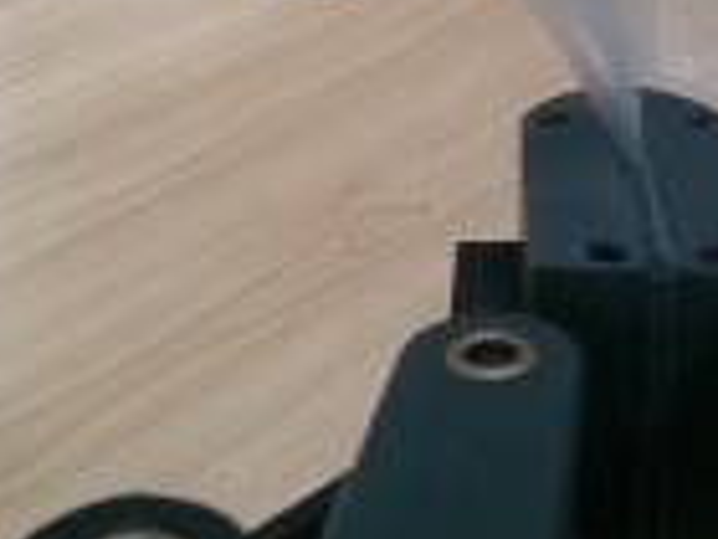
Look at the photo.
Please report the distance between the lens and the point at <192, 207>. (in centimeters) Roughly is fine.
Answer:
33
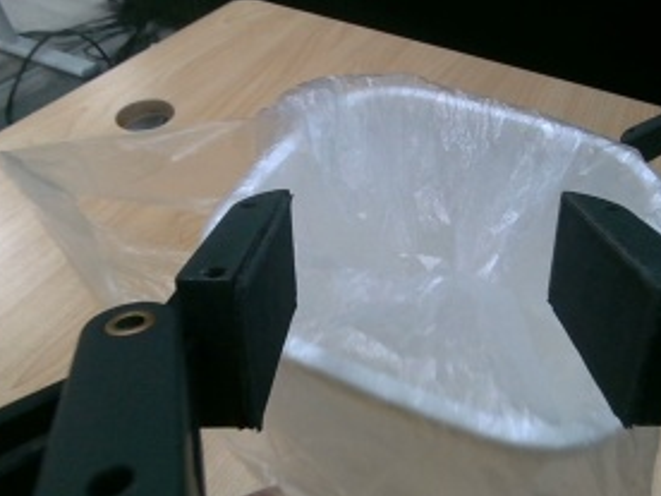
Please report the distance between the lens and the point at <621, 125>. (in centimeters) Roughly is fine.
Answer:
44
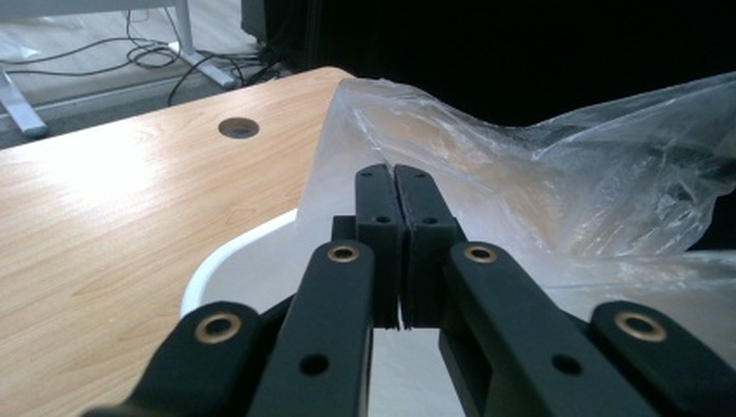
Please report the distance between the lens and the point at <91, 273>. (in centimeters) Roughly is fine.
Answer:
29
